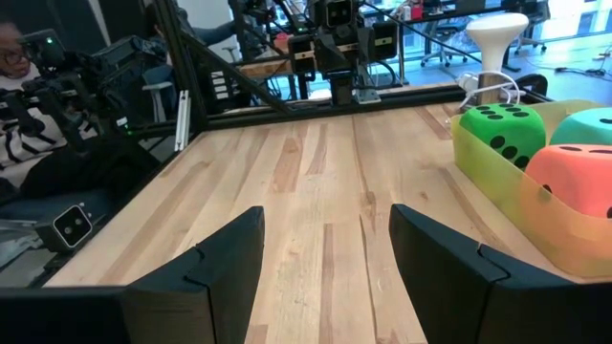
how far left right up down to get on the yellow tray at (570, 235)
[mm]
=> right 200 millimeters, then down 78 millimeters
How far do the arm's fingertips sit from the teal die at (585, 129)? [mm]
=> 363 millimeters
What is the separation between the fingertips and the green die at (507, 124)? [mm]
=> 347 millimeters
Tell me whether the jaws would still fall short of the yellow tray at (570, 235) once pushed 200 millimeters along their axis.
=> no
